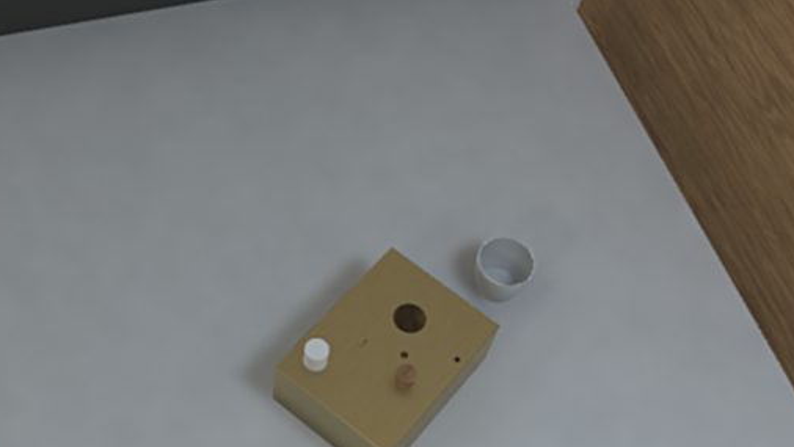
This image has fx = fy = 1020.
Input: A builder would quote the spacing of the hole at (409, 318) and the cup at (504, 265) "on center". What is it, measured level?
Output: 13 centimeters
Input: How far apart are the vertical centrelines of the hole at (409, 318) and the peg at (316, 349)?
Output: 10 centimeters
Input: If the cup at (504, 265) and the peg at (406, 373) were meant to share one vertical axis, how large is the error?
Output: 18 centimeters
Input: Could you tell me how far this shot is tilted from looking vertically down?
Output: 35 deg
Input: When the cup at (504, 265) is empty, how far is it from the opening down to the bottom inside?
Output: 5 centimeters
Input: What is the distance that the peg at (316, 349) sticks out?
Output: 2 centimeters
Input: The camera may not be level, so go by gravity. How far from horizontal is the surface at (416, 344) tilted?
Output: 0 deg
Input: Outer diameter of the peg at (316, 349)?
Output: 2 centimeters
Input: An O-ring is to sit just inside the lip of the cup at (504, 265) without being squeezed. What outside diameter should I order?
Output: 5 centimeters
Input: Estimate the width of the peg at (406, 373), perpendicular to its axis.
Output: 2 centimeters
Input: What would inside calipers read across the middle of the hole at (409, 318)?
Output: 3 centimeters
